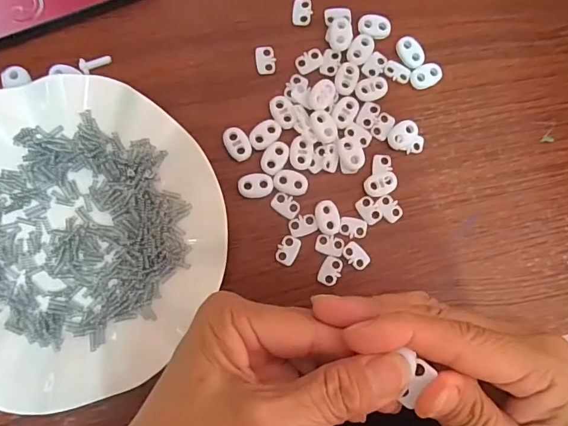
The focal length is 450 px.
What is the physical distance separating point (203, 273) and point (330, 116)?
131 millimetres

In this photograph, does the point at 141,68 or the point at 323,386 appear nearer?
the point at 323,386

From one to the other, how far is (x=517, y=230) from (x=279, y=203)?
0.17 metres

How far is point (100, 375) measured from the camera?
26.4 cm

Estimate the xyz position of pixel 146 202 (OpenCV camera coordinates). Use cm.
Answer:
(-8.5, -0.6, 28.1)

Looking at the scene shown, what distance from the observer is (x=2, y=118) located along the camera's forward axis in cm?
27.4

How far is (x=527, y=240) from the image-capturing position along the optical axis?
31.0 centimetres

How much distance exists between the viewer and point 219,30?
1.005ft

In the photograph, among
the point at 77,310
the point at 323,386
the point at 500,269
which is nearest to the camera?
the point at 323,386

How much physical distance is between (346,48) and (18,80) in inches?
8.39

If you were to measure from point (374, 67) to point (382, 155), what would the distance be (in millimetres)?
61

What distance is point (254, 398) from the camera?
156 mm

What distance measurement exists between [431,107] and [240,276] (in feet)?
0.58

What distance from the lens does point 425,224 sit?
0.30 metres

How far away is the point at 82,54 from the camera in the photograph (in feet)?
0.97

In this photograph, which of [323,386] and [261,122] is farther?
[261,122]

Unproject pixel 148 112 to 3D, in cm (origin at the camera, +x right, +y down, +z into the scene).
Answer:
(-8.2, -6.1, 27.4)

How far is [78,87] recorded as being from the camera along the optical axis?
0.27 meters

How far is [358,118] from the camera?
0.30m

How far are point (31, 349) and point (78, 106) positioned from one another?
0.15 metres

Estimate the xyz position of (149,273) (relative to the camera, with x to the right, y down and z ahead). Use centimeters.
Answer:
(-8.2, 3.7, 27.7)

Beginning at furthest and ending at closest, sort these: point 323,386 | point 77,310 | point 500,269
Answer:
point 500,269 > point 77,310 > point 323,386
